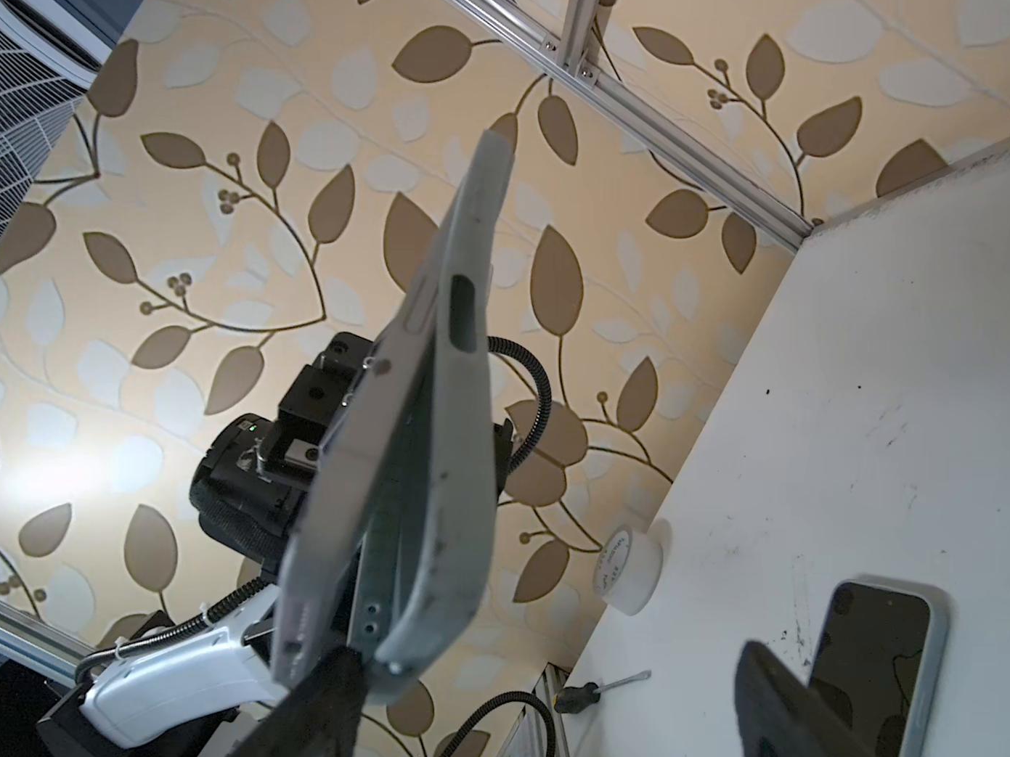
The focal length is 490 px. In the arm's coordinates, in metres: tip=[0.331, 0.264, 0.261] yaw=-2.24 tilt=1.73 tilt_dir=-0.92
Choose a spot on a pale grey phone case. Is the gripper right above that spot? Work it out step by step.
Pale grey phone case: at (448, 497)
Where the gripper would land: below the picture
Gap right in the picture ≈ 0.025 m
Gap up in the picture ≈ -0.015 m (measured parallel to the ground, though from here the point appears above the landing spot)
Picture right, in the arm's axes = (cos(yaw), sin(yaw)) = (cos(-2.24), sin(-2.24)) = (-0.620, -0.784)
Picture up, in the arm's axes = (-sin(yaw), cos(yaw)) = (0.784, -0.620)
Move = gap right × picture right + gap up × picture up = 0.025 × (-0.620, -0.784) + (-0.015) × (0.784, -0.620) = (-0.027, -0.010) m
Goal = tip + move = (0.331, 0.264) + (-0.027, -0.010) = (0.304, 0.254) m
Distance to move = √((-0.027)² + (-0.010)²) = 0.029 m
Lined up (within 0.02 m)? 0.029 ≥ 0.02, so no
